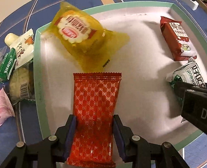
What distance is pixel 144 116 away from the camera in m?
0.13

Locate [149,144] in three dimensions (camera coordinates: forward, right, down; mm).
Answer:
(67, 35, 44)

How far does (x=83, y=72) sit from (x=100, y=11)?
0.12 metres

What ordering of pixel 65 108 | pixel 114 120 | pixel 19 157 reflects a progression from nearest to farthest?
pixel 19 157
pixel 114 120
pixel 65 108

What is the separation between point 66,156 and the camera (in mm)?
64

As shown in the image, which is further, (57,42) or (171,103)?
(57,42)

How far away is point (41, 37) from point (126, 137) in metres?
0.20

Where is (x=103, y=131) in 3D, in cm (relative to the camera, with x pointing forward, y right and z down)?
(11.3, 0.1, 5.2)

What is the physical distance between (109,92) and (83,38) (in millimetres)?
70

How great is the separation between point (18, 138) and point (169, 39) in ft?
0.98

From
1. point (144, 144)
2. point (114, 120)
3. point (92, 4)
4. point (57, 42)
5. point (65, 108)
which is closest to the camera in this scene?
point (144, 144)

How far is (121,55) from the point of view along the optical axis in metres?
0.15

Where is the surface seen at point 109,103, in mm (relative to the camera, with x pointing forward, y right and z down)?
(123, 6, 22)

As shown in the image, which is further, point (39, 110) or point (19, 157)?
point (39, 110)

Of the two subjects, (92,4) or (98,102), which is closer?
(98,102)

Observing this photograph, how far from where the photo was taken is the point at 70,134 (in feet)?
0.27

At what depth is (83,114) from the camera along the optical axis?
4.73 inches

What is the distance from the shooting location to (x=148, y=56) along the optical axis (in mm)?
149

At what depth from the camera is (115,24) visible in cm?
17.1

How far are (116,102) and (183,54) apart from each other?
0.404ft

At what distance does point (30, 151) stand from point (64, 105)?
0.278 feet

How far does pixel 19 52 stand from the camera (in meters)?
0.15

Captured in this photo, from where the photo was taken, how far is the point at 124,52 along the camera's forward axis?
153 mm
